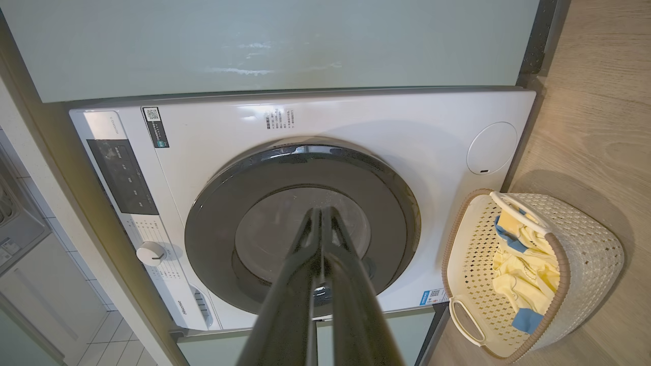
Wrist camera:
From this vantage point, how far off is the surface at (x=509, y=168) (millimetres)? A rough figure will do. Number only.
Answer: 536
Compared with the surface at (x=190, y=307), is the surface at (x=291, y=126) farther from the camera? Return a boolean.
Answer: False
Where along the depth axis is the surface at (x=187, y=248), counting from the camera (millimetres)? A rough figure will do. Number only.
Answer: 490
From the camera's point of view, which is nearer: the surface at (x=532, y=277) or the surface at (x=163, y=50)?
Answer: surface at (x=163, y=50)
how far away is the surface at (x=485, y=232) from the camera in this shot
(in millimetres) A rough figure will do. Number only.
Answer: 537
So how far is the surface at (x=485, y=232) from the surface at (x=163, y=50) (millimetres)? A rough figure will do. Number only.
Answer: 679
How far apart, point to point, are the surface at (x=532, y=277) and the surface at (x=509, y=168) (millimetres)? A rough figure will do. Number only.
Answer: 227
Any idea how far the surface at (x=190, y=307) is from the surface at (x=291, y=126) (millimetres)? A rough figure will do. Number only.
Answer: 528
